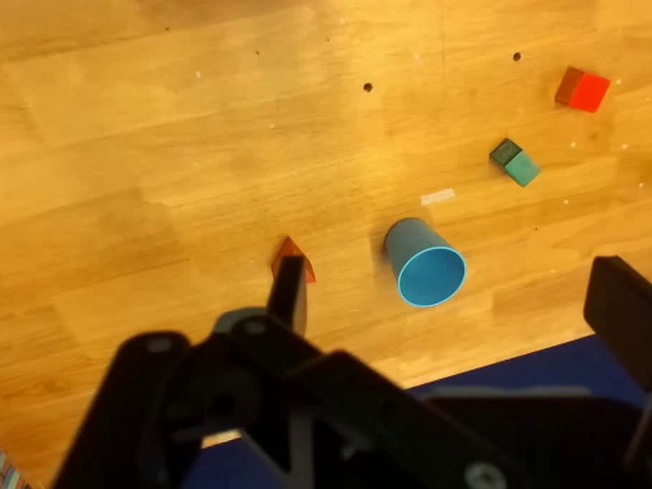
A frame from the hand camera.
The distance between the lens and the cup is five hundred eighty millimetres.
Width-wise, the cup comes in at one hundred four millimetres.
